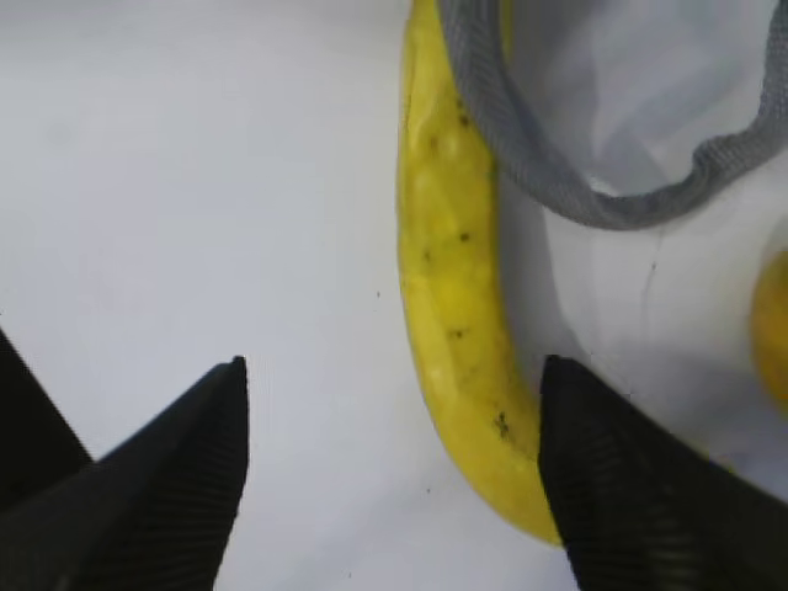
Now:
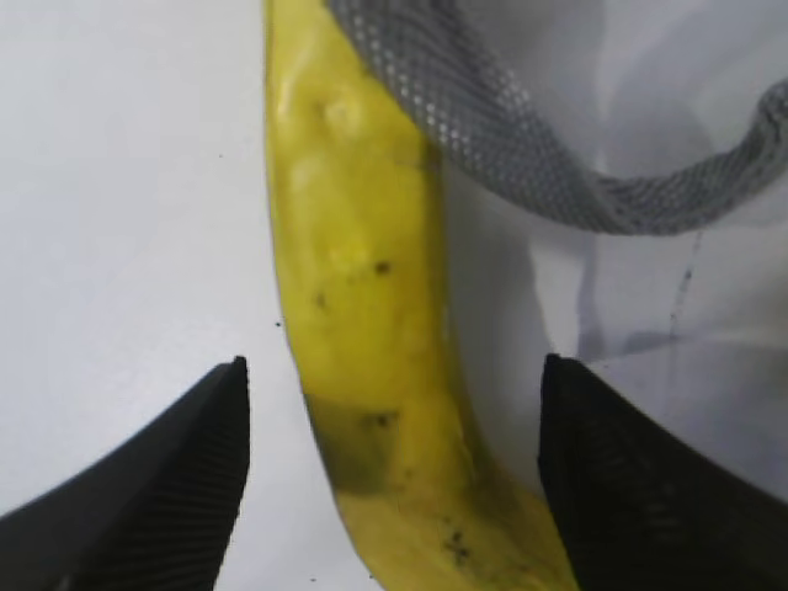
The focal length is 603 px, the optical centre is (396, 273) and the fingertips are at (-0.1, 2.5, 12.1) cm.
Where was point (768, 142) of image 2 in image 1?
[698, 176]
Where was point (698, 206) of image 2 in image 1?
[654, 211]
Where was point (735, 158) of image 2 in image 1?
[680, 186]
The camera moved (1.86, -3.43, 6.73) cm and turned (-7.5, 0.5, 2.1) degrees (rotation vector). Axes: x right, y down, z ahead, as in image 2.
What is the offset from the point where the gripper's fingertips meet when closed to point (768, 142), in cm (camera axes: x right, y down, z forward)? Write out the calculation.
Match in image 1: (698, 176)
Lens distortion: small
Corrected for the turn = (698, 176) rotated by (7.5, -0.5, -2.1) degrees = (696, 82)
Parallax in x = 696 - 768 = -72 px
Pixels from centre = 696 - 396 = 300 px
Depth = (focal length × move right - pixels from centre × move ahead) / parallax = (603 × 1.86 - 300 × 6.73) / (-72) = (1121.58 - 2019) / (-72) = -897.42 / (-72) = 12.5 cm
Right of the camera = (x - centre x) × depth / focal length = (768 - 396) × 12.5 / 603 = 7.7 cm
Down from the camera = (y - centre y) × depth / focal length = (142 - 273) × 12.5 / 603 = -2.7 cm
From the fingertips = (right, down, depth) - fingertips = (7.7, -2.7, 12.5) - (-0.1, 2.5, 12.1) = (7.8, -5.2, 0.4) cm
Between the fingers? no
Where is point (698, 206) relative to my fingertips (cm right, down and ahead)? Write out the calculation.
Match in image 1: (654, 211)
Lens distortion: small
Corrected for the turn = (654, 211) rotated by (7.5, -0.5, -2.1) degrees = (650, 120)
Parallax in y = 120 - 206 = -86 px
Pixels from centre = 120 - 273 = -153 px
Depth = (focal length × move down - pixels from centre × move ahead) / parallax = (603 × (-3.43) - (-153) × 6.73) / (-86) = (-2068.29 - (-1029.69)) / (-86) = -1038.6 / (-86) = 12.1 cm
Right of the camera = (x - centre x) × depth / focal length = (698 - 396) × 12.1 / 603 = 6.1 cm
Down from the camera = (y - centre y) × depth / focal length = (206 - 273) × 12.1 / 603 = -1.3 cm
From the fingertips = (right, down, depth) - fingertips = (6.1, -1.3, 12.1) - (-0.1, 2.5, 12.1) = (6.2, -3.8, 0.0) cm
Between the fingers? no
